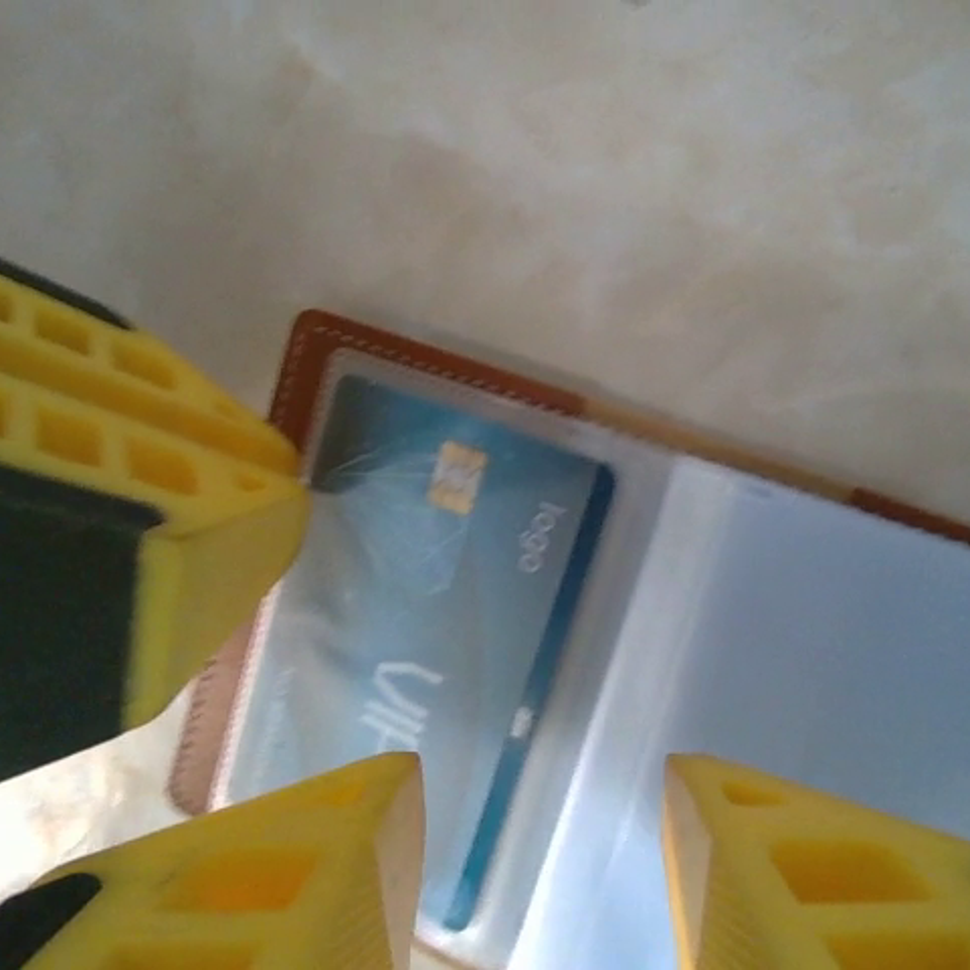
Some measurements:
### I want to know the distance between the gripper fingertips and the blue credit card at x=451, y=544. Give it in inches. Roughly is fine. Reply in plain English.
The blue credit card at x=451, y=544 is 2 inches away.

